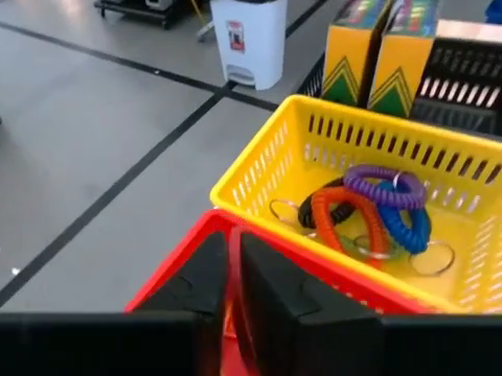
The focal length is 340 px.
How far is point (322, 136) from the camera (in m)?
0.249
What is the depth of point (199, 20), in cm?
274.0
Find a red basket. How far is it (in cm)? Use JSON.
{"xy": [351, 283], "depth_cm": 15.8}
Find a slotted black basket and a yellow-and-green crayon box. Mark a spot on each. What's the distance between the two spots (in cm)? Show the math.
Slotted black basket: pixel (475, 94), depth ≈ 27.7 cm
Yellow-and-green crayon box: pixel (359, 25), depth ≈ 21.4 cm
Offset across the image ≈ 12.8 cm
Depth offset = 27.7 − 21.4 = 6.3 cm
Distance = √(offset across the image² + depth offset²) = √(12.8² + 6.3²) = 14.3 cm
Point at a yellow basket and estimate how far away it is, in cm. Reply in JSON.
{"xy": [321, 136], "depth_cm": 24.9}
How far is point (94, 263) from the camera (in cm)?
140.3
